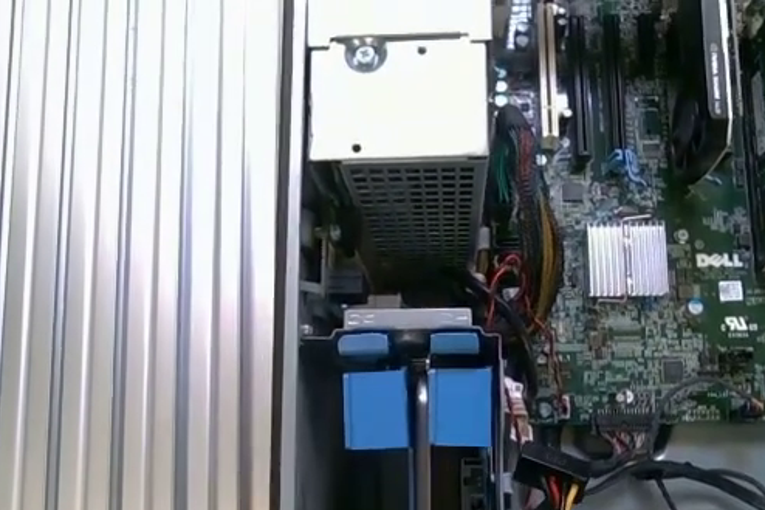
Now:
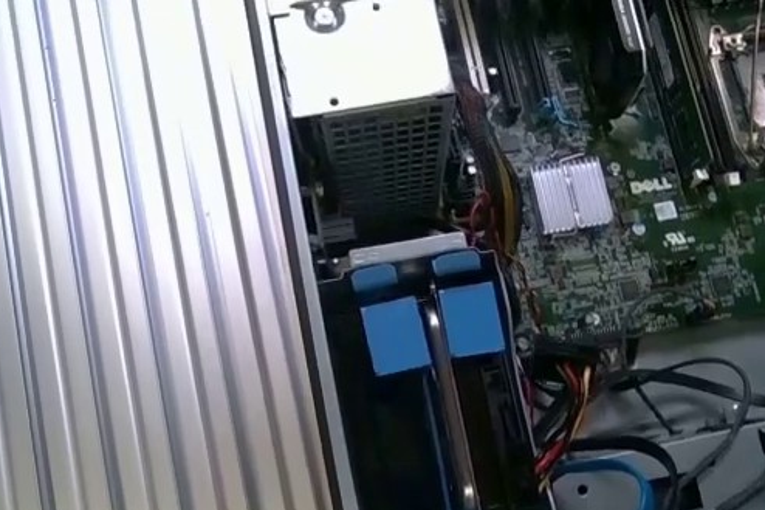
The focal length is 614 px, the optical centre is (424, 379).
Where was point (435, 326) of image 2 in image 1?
[423, 404]
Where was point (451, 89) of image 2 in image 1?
[484, 150]
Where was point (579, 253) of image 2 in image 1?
[625, 322]
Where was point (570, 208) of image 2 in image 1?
[623, 273]
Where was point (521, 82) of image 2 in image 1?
[596, 128]
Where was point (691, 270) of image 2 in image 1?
[746, 362]
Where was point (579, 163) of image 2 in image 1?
[643, 225]
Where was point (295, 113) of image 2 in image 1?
[312, 156]
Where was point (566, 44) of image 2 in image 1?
[654, 92]
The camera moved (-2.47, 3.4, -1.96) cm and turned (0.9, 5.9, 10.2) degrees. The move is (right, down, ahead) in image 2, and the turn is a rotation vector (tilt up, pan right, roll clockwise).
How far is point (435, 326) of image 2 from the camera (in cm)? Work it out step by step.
Match in image 1: (423, 404)
Lens distortion: small
With the camera's turn undone = (423, 404) rotated by (-0.9, -5.9, -10.2) degrees = (365, 419)
Parallax in y = 419 - 326 = 93 px
Pixels from centre = 419 - 379 = 40 px
Depth = (focal length · move down - pixels from centre · move ahead) / parallax = (614 · 3.4 - 40 · (-1.96)) / 93 = (2087.6 - (-78.4)) / 93 = 2166 / 93 = 23.3 cm
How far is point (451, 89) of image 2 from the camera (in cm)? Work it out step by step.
Match in image 1: (484, 150)
Lens distortion: small
With the camera's turn undone = (484, 150) rotated by (-0.9, -5.9, -10.2) degrees = (380, 160)
Parallax in x = 380 - 451 = -71 px
Pixels from centre = 380 - 424 = -44 px
Depth = (focal length · move right - pixels from centre · move ahead) / parallax = (614 · (-2.47) - (-44) · (-1.96)) / (-71) = (-1516.58 - 86.24) / (-71) = -1602.82 / (-71) = 22.6 cm
